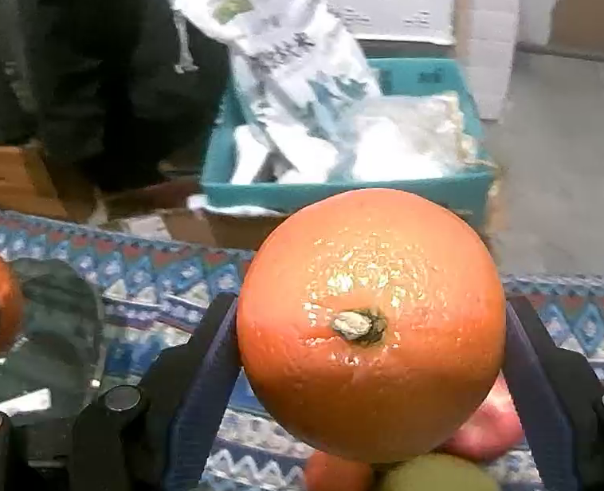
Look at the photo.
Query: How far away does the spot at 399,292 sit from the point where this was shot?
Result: Estimated at 9 centimetres.
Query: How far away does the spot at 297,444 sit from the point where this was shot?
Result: Estimated at 35 centimetres.
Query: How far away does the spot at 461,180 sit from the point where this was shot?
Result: Estimated at 54 centimetres.
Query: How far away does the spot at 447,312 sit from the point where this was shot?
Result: Estimated at 9 centimetres.
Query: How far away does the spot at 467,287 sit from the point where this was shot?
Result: Estimated at 9 centimetres.
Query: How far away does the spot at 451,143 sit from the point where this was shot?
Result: Estimated at 56 centimetres.
